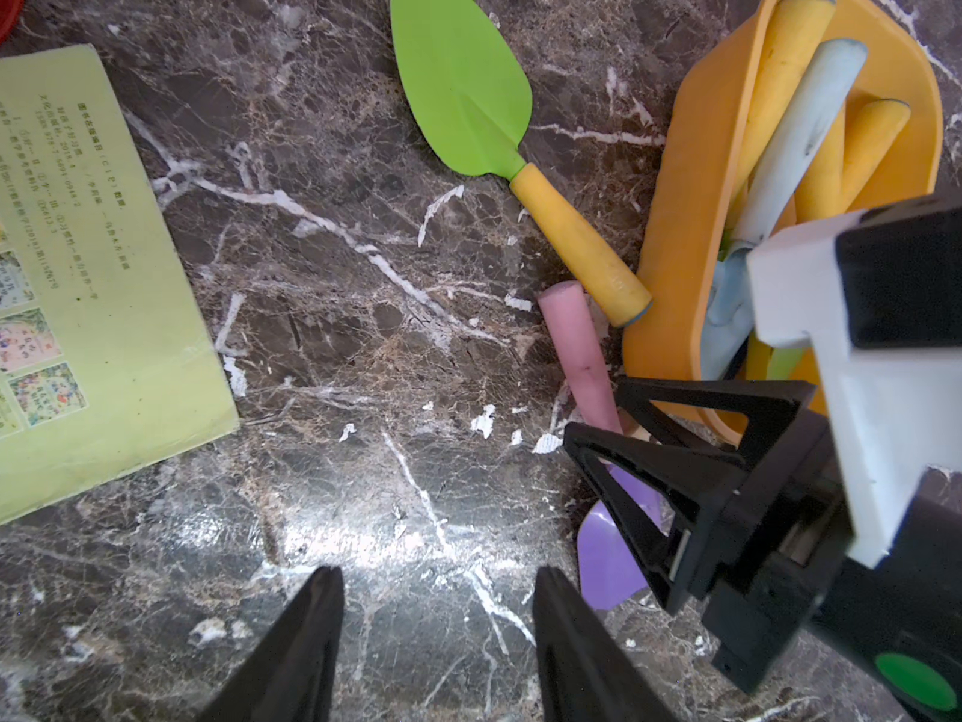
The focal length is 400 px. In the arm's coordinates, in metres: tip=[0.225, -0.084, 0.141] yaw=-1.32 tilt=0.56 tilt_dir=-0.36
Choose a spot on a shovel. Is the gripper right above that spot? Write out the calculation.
Shovel: pixel (465, 81)
Where the gripper would land: (356, 454)
Offset right in the picture ≈ 0.057 m
Offset up in the picture ≈ 0.189 m
Picture right, in the arm's axes = (cos(yaw), sin(yaw)) = (cos(-1.32), sin(-1.32)) = (0.248, -0.969)
Picture up, in the arm's axes = (-sin(yaw), cos(yaw)) = (0.969, 0.248)
Move = offset right · picture right + offset up · picture up = 0.057 · (0.248, -0.969) + 0.189 · (0.969, 0.248) = (0.197, -0.008) m
New position = tip + move = (0.225, -0.084) + (0.197, -0.008) = (0.422, -0.092) m
Distance to move = √(0.197² + (-0.008)²) = 0.197 m
Lined up (within 0.02 m)? 0.197 ≥ 0.02, so no
